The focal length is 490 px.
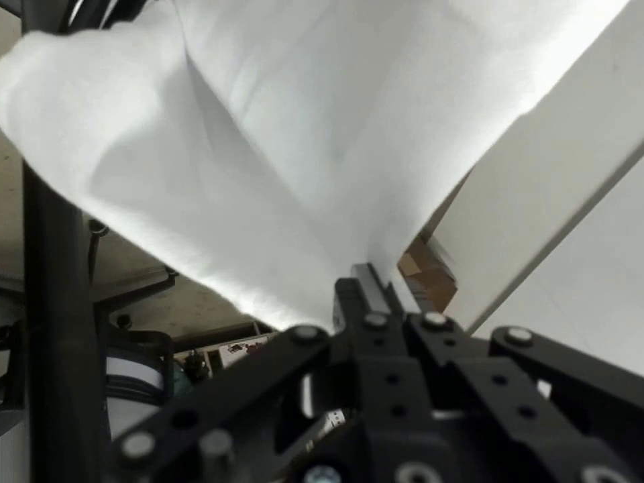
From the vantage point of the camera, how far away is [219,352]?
2363 mm

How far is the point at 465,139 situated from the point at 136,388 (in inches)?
66.12

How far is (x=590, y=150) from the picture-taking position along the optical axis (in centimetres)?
137.7

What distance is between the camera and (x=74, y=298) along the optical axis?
0.210 metres

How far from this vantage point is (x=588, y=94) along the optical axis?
53.40 inches

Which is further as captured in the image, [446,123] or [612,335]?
[612,335]

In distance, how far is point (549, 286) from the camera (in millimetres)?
1590

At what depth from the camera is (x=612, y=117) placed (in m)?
1.306

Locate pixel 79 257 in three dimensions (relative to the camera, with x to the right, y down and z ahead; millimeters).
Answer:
(-115, 8, 225)

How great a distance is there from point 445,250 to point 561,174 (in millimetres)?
615

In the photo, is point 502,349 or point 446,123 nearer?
point 502,349

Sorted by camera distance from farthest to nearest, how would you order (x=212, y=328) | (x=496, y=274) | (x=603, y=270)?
(x=212, y=328) > (x=496, y=274) > (x=603, y=270)

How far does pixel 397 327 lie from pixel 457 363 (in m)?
0.024

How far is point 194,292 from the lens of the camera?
2.204 meters

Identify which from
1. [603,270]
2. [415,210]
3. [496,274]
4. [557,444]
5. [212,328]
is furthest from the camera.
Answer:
[212,328]

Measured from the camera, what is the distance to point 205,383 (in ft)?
0.326

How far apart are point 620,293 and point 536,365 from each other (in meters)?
1.493

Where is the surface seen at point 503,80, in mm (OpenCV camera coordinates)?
(56, -50, 160)

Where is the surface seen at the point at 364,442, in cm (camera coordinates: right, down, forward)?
(0.7, 3.6, 8.8)

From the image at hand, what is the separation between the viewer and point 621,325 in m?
1.418

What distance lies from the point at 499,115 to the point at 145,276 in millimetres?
2032

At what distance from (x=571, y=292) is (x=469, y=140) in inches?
60.86
